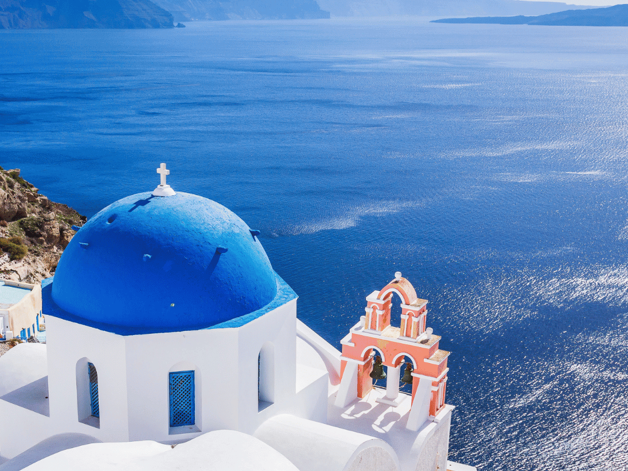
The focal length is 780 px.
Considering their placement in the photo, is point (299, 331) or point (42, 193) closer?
point (299, 331)

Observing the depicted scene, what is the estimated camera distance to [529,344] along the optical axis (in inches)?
1461

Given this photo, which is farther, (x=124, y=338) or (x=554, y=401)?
(x=554, y=401)

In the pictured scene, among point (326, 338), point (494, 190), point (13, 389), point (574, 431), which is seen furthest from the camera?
point (494, 190)

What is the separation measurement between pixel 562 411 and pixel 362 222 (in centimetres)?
2357

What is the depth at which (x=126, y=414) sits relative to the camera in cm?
1148

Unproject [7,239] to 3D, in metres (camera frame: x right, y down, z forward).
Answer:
(-19.64, 0.23, 48.90)

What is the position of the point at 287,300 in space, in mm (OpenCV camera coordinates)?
(-434, 1050, 12653)

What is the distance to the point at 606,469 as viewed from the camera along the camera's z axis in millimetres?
29069

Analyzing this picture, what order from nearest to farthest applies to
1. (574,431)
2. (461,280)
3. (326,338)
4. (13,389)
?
(13,389) → (574,431) → (326,338) → (461,280)

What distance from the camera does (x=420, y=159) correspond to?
71466 mm

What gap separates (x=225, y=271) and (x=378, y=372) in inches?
976

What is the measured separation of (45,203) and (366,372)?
48332 millimetres

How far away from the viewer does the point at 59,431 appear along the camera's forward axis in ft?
39.8

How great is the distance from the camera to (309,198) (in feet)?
194

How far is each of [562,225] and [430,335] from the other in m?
40.6

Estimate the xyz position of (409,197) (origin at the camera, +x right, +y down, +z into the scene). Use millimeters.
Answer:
(7049, -2791, 60058)

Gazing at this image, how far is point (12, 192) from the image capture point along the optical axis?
57348 millimetres

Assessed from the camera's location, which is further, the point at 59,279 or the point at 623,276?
the point at 623,276

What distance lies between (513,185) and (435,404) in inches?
2001

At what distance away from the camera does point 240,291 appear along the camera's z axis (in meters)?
11.9

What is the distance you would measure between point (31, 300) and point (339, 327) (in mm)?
14454

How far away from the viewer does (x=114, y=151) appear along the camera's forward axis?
3049 inches
